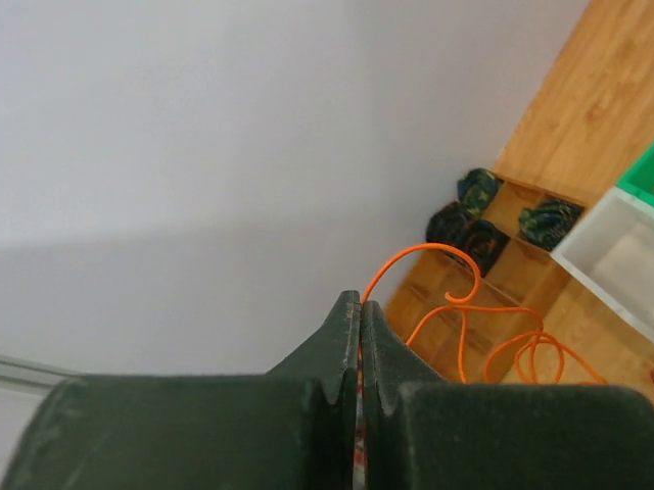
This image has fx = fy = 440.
I want to know how far pixel (x=421, y=185) is from pixel (x=229, y=187). Give it in meters. Leave out the unit.
Answer: 0.344
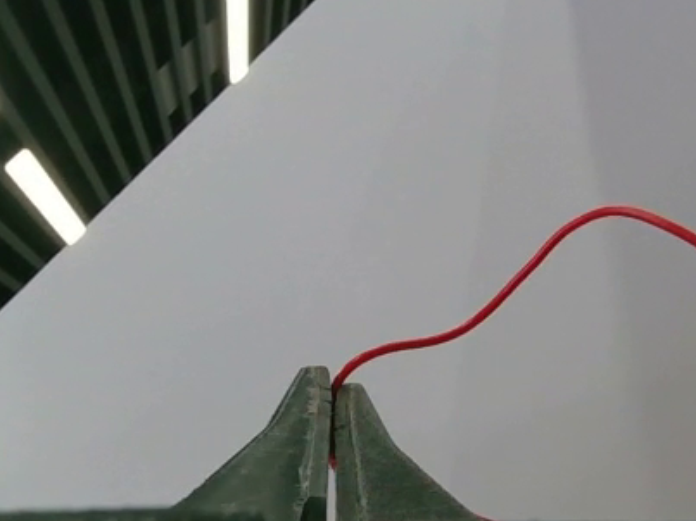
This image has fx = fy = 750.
I want to know how far pixel (x=684, y=406) is from pixel (x=577, y=195). Give it in meters. Leave out the unit.
Answer: 0.239
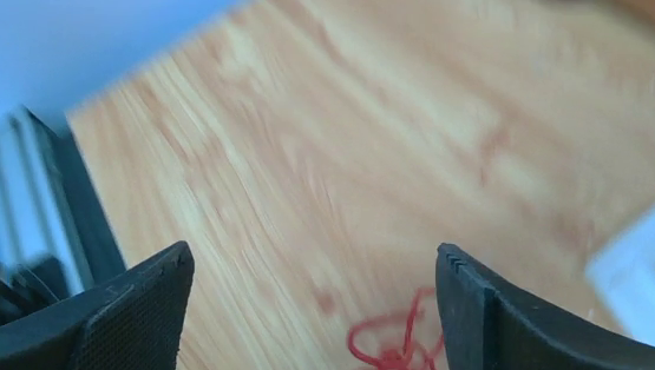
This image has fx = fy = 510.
I want to know how far pixel (x=276, y=367) is from pixel (x=260, y=336). Give it in meters. Leave out the unit.
Answer: 0.025
